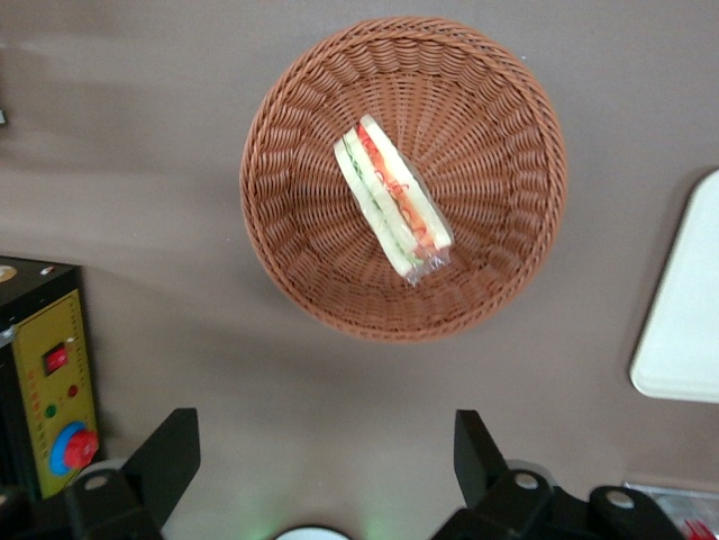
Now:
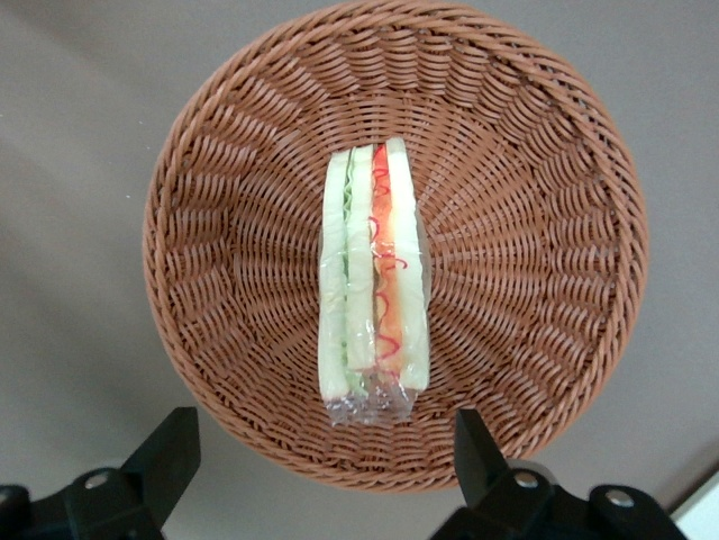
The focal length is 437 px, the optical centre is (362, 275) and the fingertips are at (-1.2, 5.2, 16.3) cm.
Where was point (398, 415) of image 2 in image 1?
[444, 263]
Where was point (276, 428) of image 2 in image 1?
[390, 322]
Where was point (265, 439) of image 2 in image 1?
[387, 331]
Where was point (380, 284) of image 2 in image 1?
[399, 203]
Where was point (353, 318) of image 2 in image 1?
[395, 229]
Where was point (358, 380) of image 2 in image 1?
[414, 257]
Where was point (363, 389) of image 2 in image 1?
[419, 260]
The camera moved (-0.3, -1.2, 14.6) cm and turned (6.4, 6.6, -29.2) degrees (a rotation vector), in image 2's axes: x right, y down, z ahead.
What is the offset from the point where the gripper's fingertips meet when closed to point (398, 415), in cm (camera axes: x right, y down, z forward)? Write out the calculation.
Match in image 1: (444, 263)
Lens distortion: small
Without the rotation = (444, 263) rotated by (-6.4, -6.6, 29.2) degrees = (379, 339)
Shift in y = 339 − 415 = -76 px
Pixels from centre = 339 − 275 = 64 px
Depth = (focal length × move down − pixels from centre × move ahead) ÷ shift = (437 × (-1.2) − 64 × 14.6) ÷ (-76) = (-524.4 − 934.4) ÷ (-76) = -1458.8 ÷ (-76) = 19.2 cm
Right of the camera = (x − centre x) × depth ÷ focal length = (398 − 362) × 19.2 ÷ 437 = 1.6 cm
Down from the camera = (y − centre y) × depth ÷ focal length = (415 − 275) × 19.2 ÷ 437 = 6.2 cm
From the fingertips = (right, down, depth) − fingertips = (1.6, 6.2, 19.2) − (-1.2, 5.2, 16.3) = (2.8, 1.0, 2.9) cm
Is that point where the fingertips would close? no
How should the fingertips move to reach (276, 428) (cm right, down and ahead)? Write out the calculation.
Match in image 1: (390, 322)
Lens distortion: small
Without the rotation = (390, 322) rotated by (-6.4, -6.6, 29.2) degrees = (302, 366)
Shift in y = 366 − 428 = -62 px
Pixels from centre = 366 − 275 = 91 px
Depth = (focal length × move down − pixels from centre × move ahead) ÷ shift = (437 × (-1.2) − 91 × 14.6) ÷ (-62) = (-524.4 − 1328.6) ÷ (-62) = -1853 ÷ (-62) = 29.9 cm
Right of the camera = (x − centre x) × depth ÷ focal length = (276 − 362) × 29.9 ÷ 437 = -5.9 cm
Down from the camera = (y − centre y) × depth ÷ focal length = (428 − 275) × 29.9 ÷ 437 = 10.5 cm
From the fingertips = (right, down, depth) − fingertips = (-5.9, 10.5, 29.9) − (-1.2, 5.2, 16.3) = (-4.7, 5.3, 13.6) cm
Is that point where the fingertips would close? no
